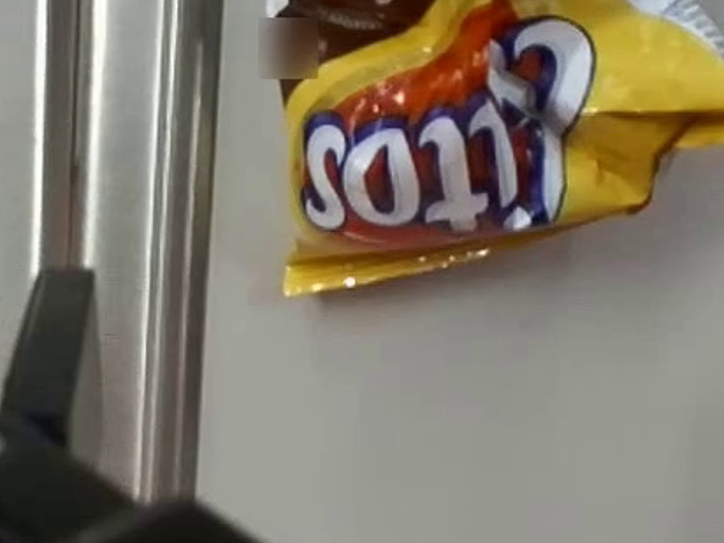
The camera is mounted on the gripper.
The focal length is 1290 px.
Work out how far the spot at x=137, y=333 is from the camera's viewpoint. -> 31.1 cm
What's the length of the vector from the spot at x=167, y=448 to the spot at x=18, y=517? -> 21.7 cm
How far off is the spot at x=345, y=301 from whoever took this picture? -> 31.7 cm
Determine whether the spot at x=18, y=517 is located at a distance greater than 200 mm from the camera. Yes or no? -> no
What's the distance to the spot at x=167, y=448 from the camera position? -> 32.0 cm
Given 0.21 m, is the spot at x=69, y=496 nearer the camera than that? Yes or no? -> yes
